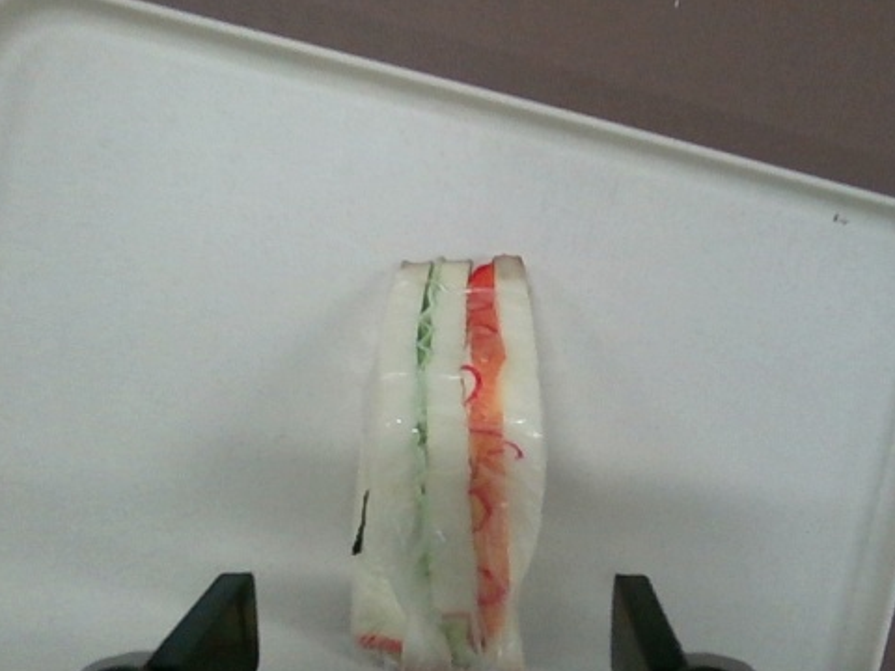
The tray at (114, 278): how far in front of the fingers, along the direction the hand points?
Roughly 106 millimeters ahead of the tips.
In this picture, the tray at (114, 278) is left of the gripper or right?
Left, judging by the image.
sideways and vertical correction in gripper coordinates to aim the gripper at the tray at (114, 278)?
It's 122 millimeters to the left and 66 millimeters up.
